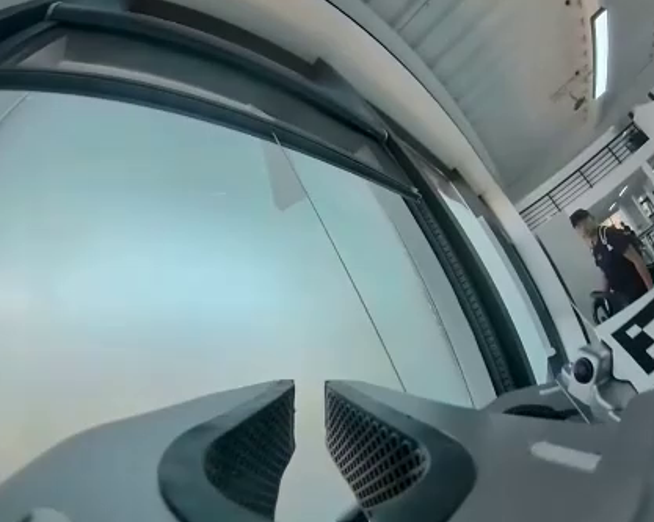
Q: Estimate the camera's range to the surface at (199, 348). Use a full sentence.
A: The surface at (199, 348) is at a depth of 6.8 inches.
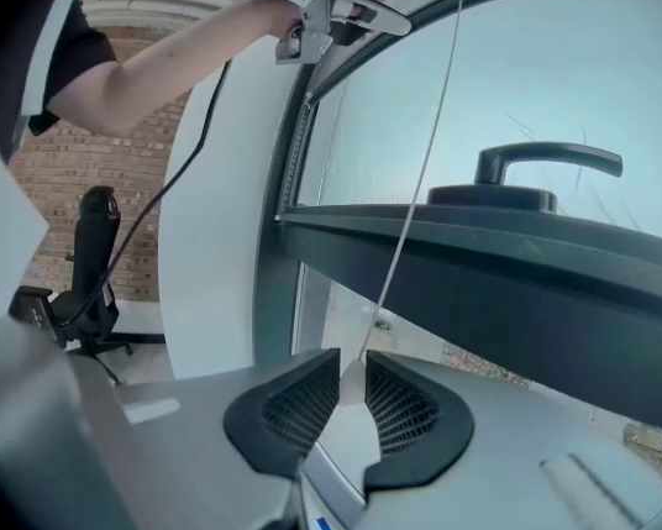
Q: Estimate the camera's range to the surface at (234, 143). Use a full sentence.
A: The surface at (234, 143) is at a depth of 14.8 inches.
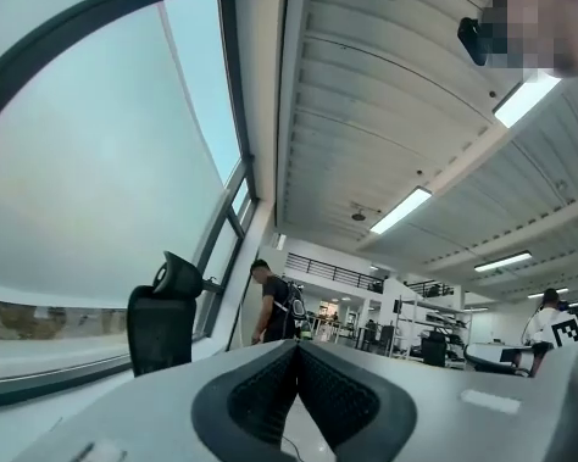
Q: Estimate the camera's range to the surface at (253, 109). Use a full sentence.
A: The surface at (253, 109) is at a depth of 58.6 inches.
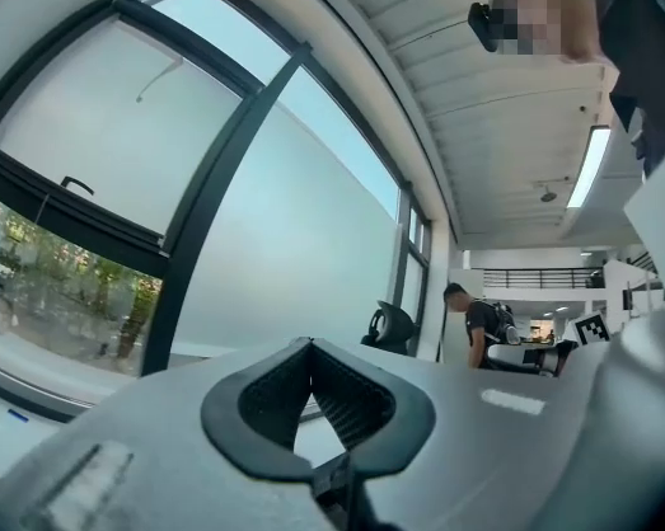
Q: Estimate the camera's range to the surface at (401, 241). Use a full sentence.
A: The surface at (401, 241) is at a depth of 72.0 inches.
